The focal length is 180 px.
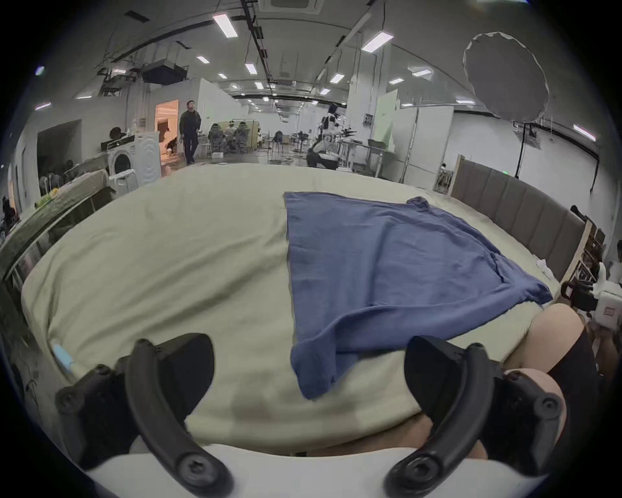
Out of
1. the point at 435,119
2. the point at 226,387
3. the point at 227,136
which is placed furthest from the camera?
the point at 227,136

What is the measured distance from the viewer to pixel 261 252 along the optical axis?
0.807 ft

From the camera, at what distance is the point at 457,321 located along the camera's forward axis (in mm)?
169

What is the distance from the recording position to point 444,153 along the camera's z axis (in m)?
2.151

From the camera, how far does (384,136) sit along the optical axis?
3.328 meters

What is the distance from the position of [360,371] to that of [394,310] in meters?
0.075

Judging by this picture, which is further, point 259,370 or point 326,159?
point 326,159

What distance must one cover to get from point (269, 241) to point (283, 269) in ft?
0.227

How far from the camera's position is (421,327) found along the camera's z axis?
0.161 m

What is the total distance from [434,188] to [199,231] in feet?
10.836

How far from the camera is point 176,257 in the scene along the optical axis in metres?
0.209

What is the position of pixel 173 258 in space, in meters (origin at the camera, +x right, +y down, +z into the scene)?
(-0.189, 0.012, 0.207)

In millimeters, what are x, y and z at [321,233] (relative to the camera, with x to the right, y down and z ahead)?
(17, -27, 306)

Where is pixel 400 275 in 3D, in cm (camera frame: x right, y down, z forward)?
(12.6, 3.6, 23.8)

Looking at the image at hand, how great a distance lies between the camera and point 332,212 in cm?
39.0

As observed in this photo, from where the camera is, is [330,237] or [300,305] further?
[330,237]

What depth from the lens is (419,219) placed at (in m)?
0.425

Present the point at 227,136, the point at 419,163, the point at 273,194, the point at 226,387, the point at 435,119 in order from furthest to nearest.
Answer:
the point at 227,136, the point at 419,163, the point at 435,119, the point at 273,194, the point at 226,387

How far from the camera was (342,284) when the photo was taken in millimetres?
211

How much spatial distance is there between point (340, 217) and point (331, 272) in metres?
0.178

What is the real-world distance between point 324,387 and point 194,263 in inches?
8.02

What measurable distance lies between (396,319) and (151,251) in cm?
33.8

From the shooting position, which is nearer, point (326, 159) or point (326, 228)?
point (326, 228)
